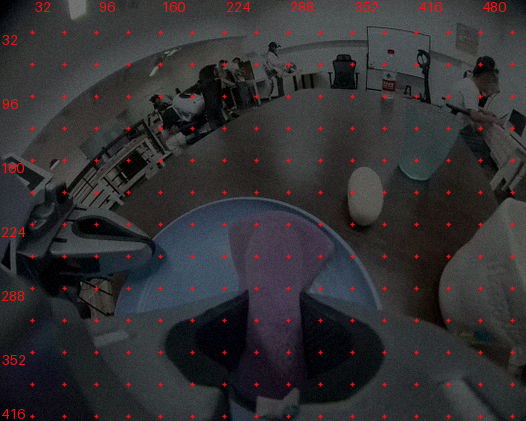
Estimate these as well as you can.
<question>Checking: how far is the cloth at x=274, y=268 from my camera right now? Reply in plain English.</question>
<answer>9.5 cm, roughly.</answer>
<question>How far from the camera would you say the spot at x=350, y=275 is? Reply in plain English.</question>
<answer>The spot at x=350, y=275 sits about 9.0 cm away.</answer>
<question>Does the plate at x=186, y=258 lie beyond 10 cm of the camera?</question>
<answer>yes</answer>
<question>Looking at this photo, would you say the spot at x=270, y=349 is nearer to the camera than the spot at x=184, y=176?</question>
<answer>yes</answer>
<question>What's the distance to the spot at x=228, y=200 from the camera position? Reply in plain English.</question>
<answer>I'd say 16.3 cm.</answer>
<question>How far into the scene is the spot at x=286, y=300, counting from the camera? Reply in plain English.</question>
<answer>It's about 8.3 cm away.</answer>
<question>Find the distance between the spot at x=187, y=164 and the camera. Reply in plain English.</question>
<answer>38.0 cm.</answer>
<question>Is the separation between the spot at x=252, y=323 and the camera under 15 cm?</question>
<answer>yes</answer>
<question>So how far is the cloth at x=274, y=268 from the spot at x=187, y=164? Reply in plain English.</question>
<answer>Straight line: 39.2 cm.</answer>
